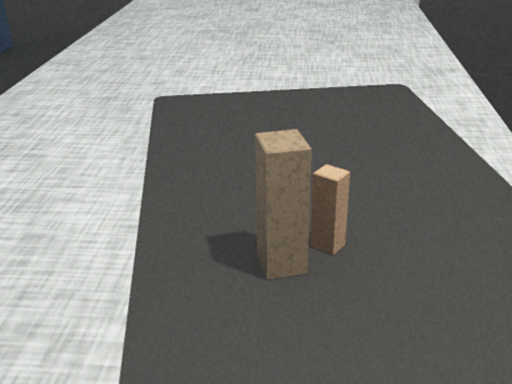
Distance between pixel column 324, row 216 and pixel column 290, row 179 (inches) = 2.0
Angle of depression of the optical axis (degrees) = 29
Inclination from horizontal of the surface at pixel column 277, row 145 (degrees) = 1
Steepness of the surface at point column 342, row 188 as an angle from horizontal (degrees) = 90
